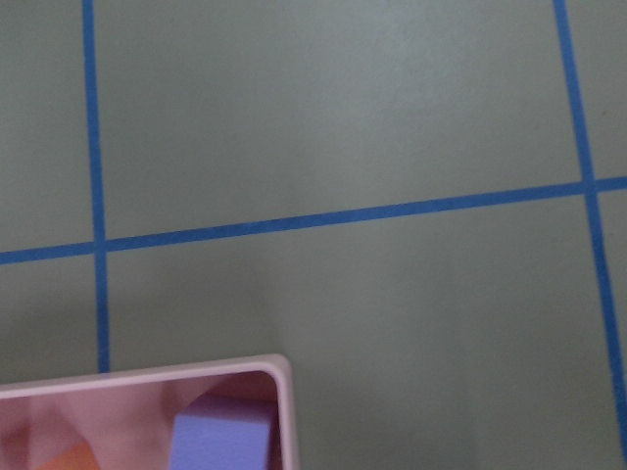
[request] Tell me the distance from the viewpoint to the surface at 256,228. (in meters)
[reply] 0.37
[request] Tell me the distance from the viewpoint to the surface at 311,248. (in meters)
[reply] 0.36
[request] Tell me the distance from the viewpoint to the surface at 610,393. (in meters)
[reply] 0.34
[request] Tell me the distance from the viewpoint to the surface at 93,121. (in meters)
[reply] 0.39
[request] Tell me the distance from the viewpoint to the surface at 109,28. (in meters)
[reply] 0.40
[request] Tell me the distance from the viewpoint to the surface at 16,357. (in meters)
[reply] 0.37
